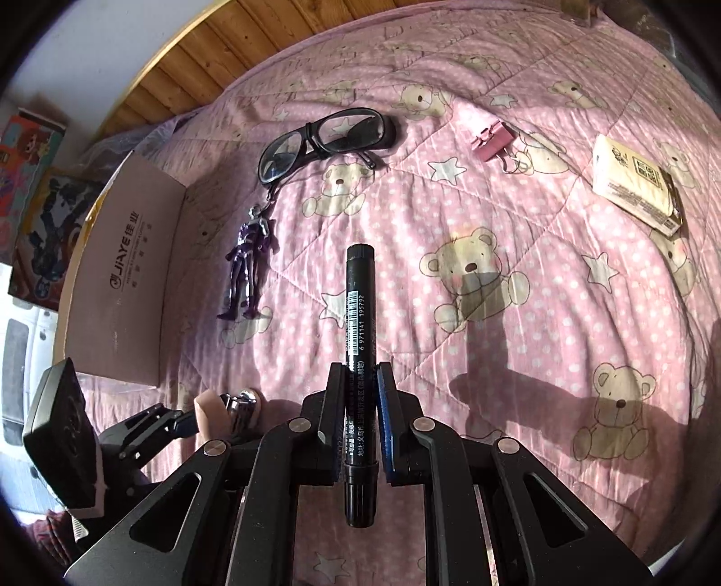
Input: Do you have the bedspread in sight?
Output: yes
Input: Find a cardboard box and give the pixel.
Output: [122, 279]
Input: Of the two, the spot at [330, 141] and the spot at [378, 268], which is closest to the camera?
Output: Going with the spot at [378, 268].
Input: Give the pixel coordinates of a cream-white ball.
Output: I don't see the cream-white ball anywhere in the frame.
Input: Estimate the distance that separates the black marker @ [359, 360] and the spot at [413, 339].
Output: Around 0.052m.
